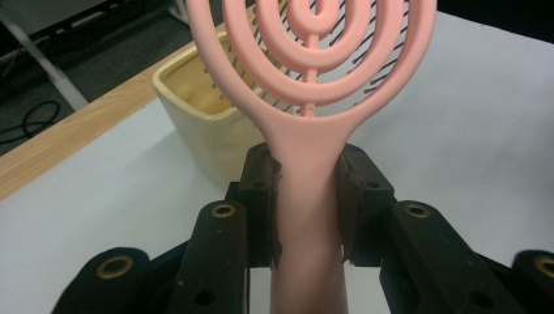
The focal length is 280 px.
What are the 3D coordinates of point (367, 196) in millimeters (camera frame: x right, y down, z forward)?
(21, 9, 67)

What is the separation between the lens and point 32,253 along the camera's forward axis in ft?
0.836

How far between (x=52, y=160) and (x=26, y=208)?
0.270 ft

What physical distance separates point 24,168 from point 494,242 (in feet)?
1.639

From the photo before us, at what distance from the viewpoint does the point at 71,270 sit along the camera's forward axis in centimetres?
24.3

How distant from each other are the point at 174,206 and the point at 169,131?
99 mm

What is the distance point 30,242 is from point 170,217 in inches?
5.17

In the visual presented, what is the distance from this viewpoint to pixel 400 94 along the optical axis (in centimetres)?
33.0

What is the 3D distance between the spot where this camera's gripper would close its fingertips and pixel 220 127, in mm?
89

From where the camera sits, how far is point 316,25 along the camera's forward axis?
0.259ft

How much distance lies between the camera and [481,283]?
0.157 ft

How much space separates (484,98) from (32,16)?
1.689 metres

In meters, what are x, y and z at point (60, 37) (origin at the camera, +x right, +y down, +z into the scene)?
(-1.262, -0.700, 1.641)

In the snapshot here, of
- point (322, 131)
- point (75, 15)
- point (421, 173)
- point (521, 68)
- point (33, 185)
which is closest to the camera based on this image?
point (322, 131)

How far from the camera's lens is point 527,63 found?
0.343 m

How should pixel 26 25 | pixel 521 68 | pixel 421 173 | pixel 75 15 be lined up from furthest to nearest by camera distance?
pixel 75 15, pixel 26 25, pixel 521 68, pixel 421 173

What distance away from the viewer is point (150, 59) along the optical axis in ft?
4.899

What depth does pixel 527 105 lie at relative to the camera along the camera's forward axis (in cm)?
30.6

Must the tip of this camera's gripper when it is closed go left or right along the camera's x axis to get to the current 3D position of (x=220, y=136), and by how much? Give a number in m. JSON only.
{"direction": "left", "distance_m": 0.048}

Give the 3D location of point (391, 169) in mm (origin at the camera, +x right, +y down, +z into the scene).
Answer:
(110, 12, 274)

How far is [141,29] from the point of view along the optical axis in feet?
5.483

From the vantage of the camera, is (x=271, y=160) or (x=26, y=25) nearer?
(x=271, y=160)

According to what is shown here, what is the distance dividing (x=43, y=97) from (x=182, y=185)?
5.130 ft

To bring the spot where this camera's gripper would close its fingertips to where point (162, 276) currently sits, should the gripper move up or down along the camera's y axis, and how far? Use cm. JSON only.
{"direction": "down", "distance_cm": 1.9}

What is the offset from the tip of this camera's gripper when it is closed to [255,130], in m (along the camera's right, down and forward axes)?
(-0.025, -0.027, 0.093)
